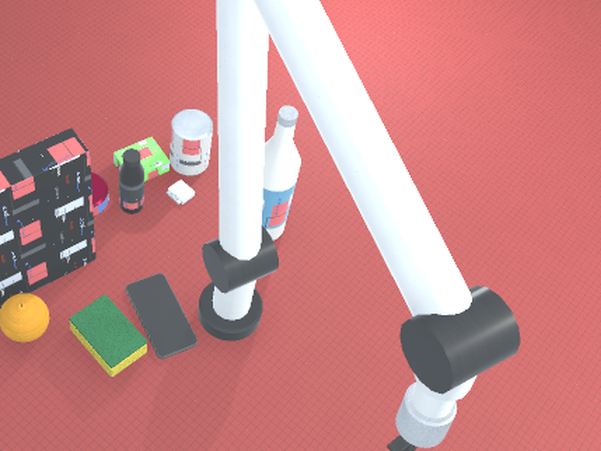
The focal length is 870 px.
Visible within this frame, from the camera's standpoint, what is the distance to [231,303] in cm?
137.7

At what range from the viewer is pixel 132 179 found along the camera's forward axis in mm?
1470

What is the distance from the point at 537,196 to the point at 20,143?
0.99m

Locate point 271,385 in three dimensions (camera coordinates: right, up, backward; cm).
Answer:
(-4.7, -25.9, -140.5)

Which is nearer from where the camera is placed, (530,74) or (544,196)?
(544,196)

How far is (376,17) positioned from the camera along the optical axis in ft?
6.41

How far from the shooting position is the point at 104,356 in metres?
1.34

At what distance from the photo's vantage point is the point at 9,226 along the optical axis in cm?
125.3

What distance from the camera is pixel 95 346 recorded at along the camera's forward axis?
135.0 cm

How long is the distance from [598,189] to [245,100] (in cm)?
95.4

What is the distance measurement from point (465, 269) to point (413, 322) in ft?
2.44

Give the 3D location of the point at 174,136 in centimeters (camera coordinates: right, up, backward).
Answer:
(-22.5, 15.9, -154.6)

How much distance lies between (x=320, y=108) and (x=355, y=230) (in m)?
0.73

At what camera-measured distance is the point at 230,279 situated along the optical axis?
4.191 feet

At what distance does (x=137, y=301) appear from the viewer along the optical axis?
1.44 m

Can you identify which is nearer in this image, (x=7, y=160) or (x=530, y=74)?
(x=7, y=160)
